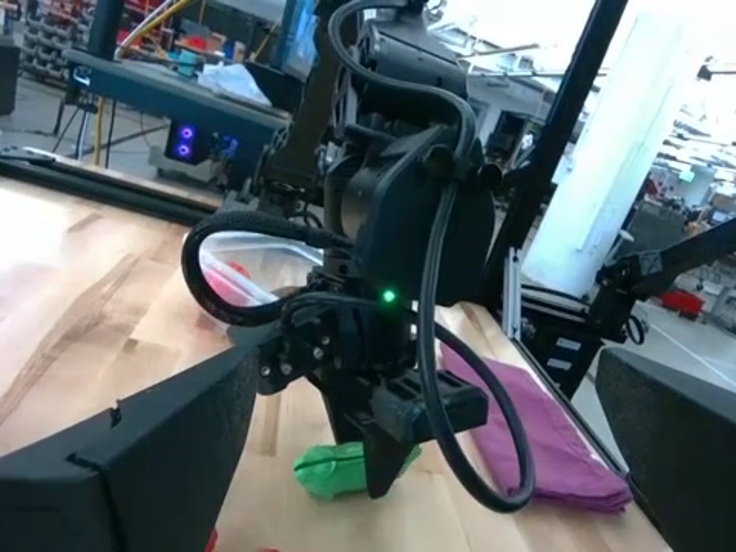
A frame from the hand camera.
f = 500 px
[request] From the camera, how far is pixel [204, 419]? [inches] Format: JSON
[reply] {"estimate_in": 3.2}
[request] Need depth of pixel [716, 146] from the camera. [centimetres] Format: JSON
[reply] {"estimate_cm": 426.5}
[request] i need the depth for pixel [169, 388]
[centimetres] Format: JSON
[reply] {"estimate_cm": 8.2}
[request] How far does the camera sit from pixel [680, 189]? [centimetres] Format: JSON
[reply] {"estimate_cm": 445.5}
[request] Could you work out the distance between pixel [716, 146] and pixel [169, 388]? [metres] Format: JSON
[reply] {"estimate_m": 5.350}
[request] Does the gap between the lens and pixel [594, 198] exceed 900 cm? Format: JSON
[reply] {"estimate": false}
